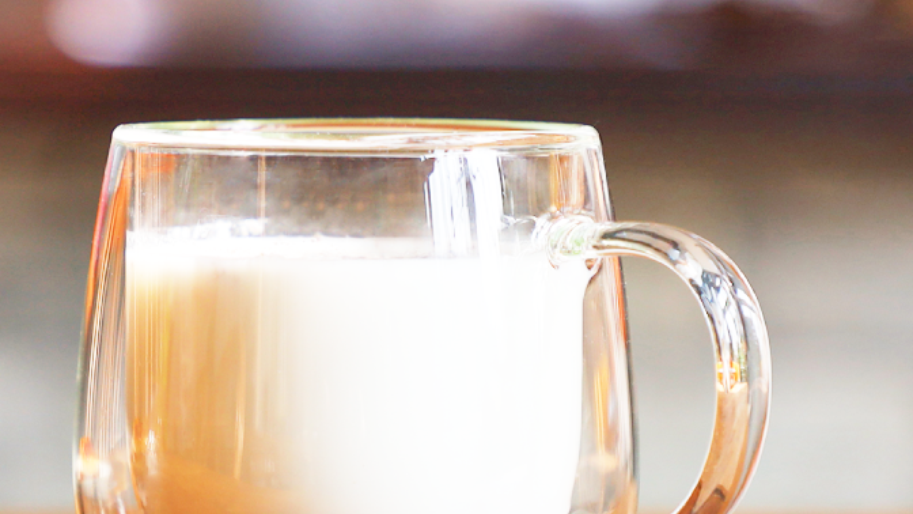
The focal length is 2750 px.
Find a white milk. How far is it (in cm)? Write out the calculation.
Position in the image: (351, 419)
Opposite edges: (131, 390), (579, 443)
Span in pixels = √((579 − 131)² + (443 − 390)²) = 451 px
True span ≈ 7.8 cm
Depth = focal length × true span ÷ span in pixels = 2750 × 7.8 ÷ 451 = 47.6 cm
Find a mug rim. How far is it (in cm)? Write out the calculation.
Position in the image: (357, 138)
Opposite edges: (113, 133), (598, 138)
Span in pixels = √((598 − 113)² + (138 − 133)²) = 485 px
True span ≈ 8.6 cm
Depth = focal length × true span ÷ span in pixels = 2750 × 8.6 ÷ 485 = 48.8 cm
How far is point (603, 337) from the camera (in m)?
0.51
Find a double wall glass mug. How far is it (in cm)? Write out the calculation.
Position in the image: (379, 392)
Opposite edges: (80, 403), (765, 381)
Span in pixels = √((765 − 80)² + (403 − 381)²) = 685 px
True span ≈ 12.0 cm
Depth = focal length × true span ÷ span in pixels = 2750 × 12.0 ÷ 685 = 48.2 cm
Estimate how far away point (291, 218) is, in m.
0.48
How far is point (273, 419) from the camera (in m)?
0.48
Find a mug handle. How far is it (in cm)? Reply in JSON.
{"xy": [731, 385], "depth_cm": 47.9}
